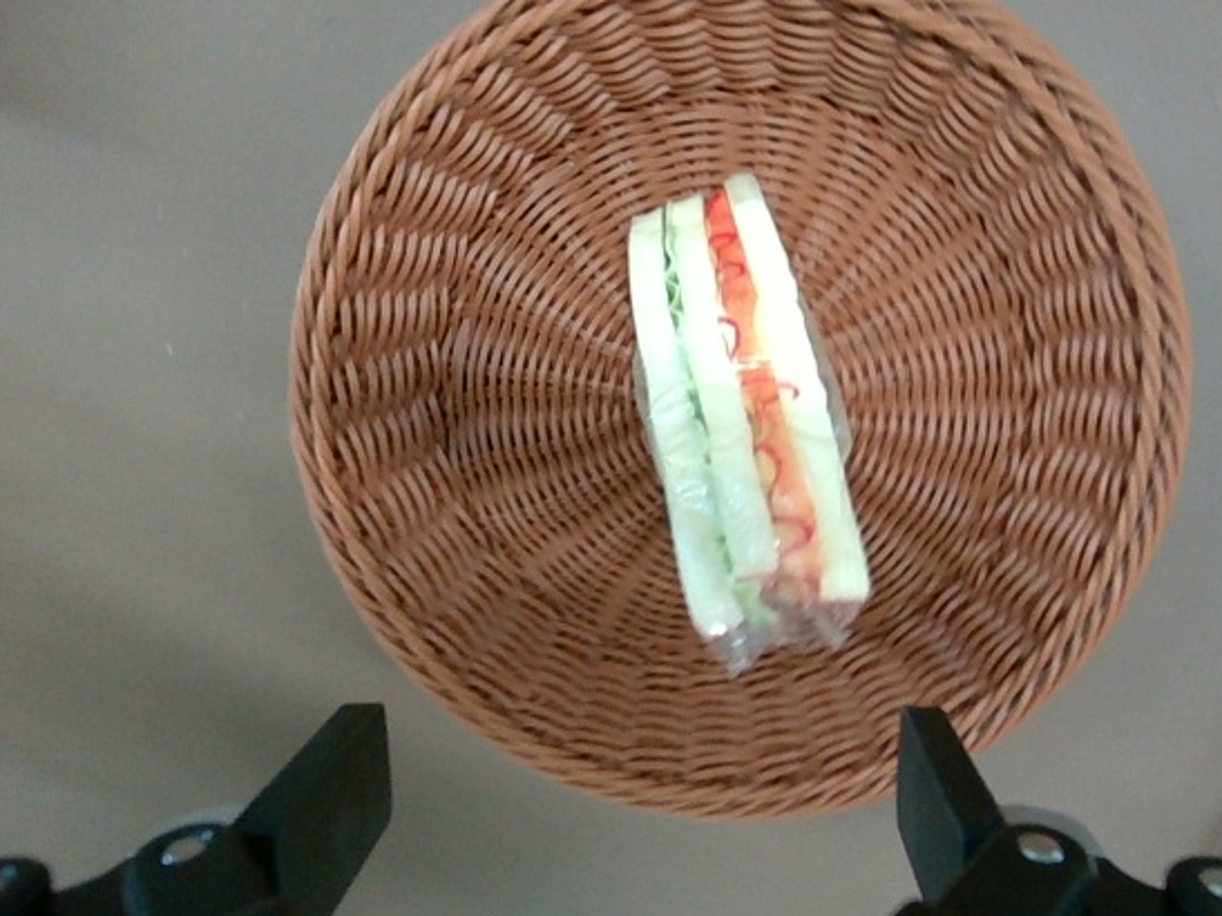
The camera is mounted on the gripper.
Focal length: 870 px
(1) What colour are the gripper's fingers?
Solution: The gripper's fingers are black.
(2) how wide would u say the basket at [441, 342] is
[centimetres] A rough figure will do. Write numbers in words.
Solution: Twenty-nine centimetres.
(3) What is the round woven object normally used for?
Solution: Holding or carrying things
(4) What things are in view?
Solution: There is a wrapped sandwich in a round wicker basket on a grey surface, with two gripper fingers at the bottom edge.
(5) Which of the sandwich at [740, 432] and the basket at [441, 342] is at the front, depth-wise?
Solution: The sandwich.
